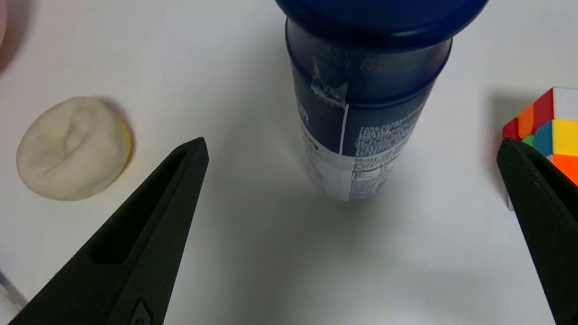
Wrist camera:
**Question:** The surface at <521, 98> closer than the surface at <392, 89>?
**Answer:** no

**Question:** Where along the depth axis is the surface at <154, 86>, counting from the camera, in centimeters? No need to be exact.
**Answer:** I'd say 28 centimeters.

**Question:** Give me the range from the camera to the surface at <209, 189>. In centimeters, please. No need to be exact.
**Answer:** It's about 25 centimeters away.

**Question:** The surface at <147, 21> vs the surface at <533, 83>, which is nearer the lens?
**Answer:** Looks like the surface at <533, 83>.

**Question:** How far off is the surface at <276, 245> from whoever took this picture, in centimeters? No need to be exact.
**Answer:** Maybe 24 centimeters.

